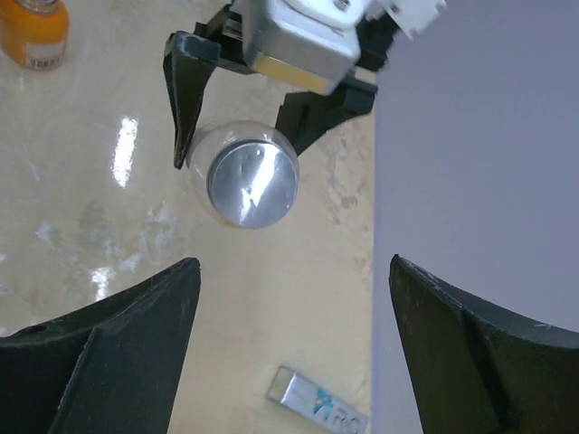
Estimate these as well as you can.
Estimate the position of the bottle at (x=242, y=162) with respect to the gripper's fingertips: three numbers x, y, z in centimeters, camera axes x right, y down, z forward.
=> -3.0, -5.2, 5.3
